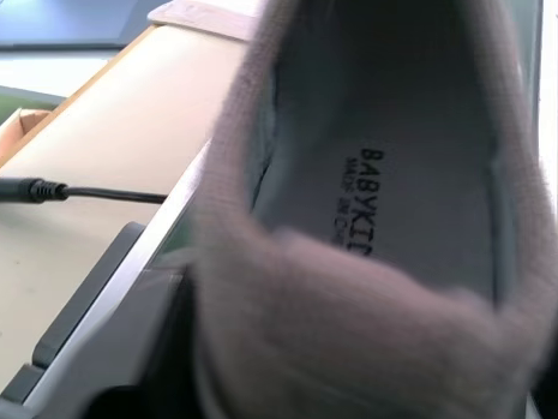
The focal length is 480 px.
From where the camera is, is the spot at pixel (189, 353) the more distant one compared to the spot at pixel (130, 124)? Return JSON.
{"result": false}
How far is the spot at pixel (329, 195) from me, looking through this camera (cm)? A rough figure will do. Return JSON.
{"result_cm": 11}
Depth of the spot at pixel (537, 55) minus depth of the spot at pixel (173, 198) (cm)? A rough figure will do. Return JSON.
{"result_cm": 3}
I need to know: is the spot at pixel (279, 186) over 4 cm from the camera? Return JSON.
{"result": true}
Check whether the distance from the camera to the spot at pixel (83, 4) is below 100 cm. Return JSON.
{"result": true}
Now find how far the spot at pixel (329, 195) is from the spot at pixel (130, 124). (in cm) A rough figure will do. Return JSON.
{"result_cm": 18}
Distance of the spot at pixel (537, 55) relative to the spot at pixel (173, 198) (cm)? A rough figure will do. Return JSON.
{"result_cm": 13}
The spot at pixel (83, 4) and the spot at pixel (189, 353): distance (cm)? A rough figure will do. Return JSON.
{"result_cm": 53}
